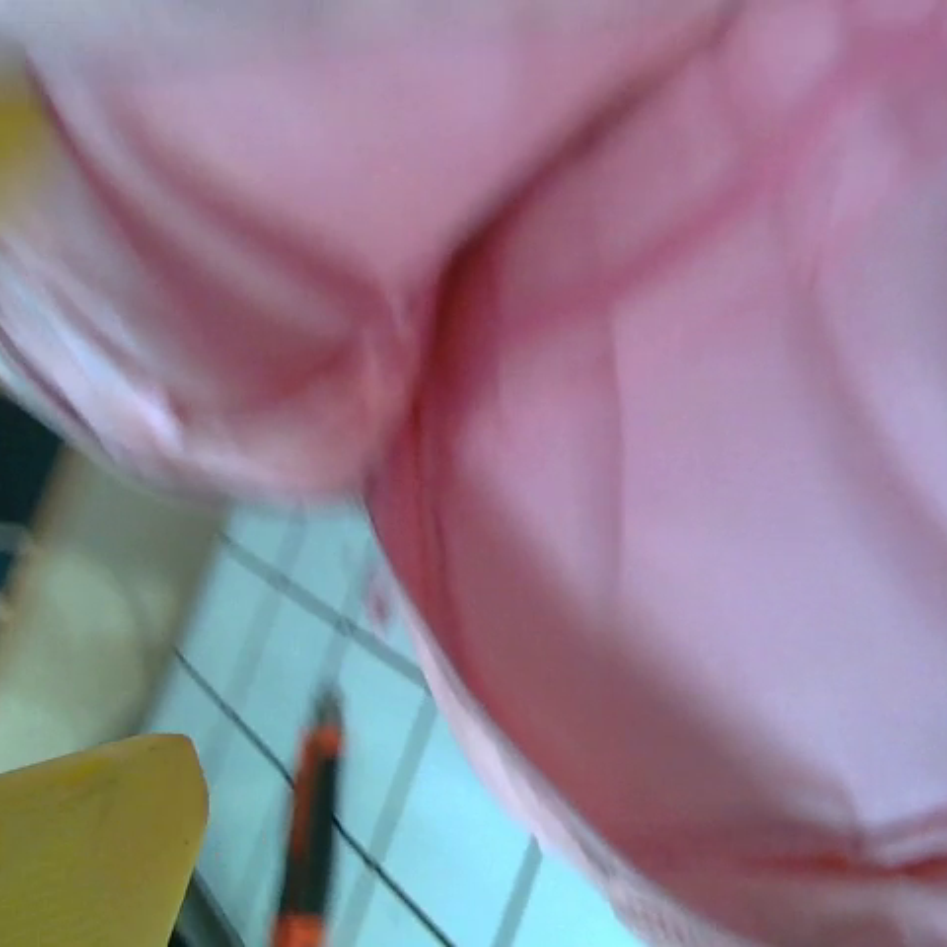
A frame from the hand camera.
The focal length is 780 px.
the utility knife at 306,829 approach-axis distance ahead of gripper: 235 mm
end effector lateral offset to the utility knife at 306,829: 147 mm to the left
gripper-frame vertical shift to the utility knife at 306,829: 298 mm down
